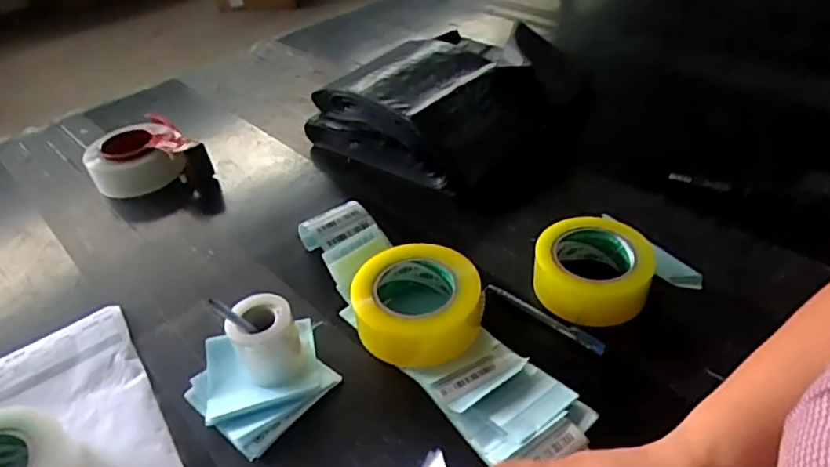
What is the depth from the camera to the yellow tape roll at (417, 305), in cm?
56.8
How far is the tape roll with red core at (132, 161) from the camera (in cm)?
84.7
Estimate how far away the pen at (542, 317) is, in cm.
56.8
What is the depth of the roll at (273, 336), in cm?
53.1
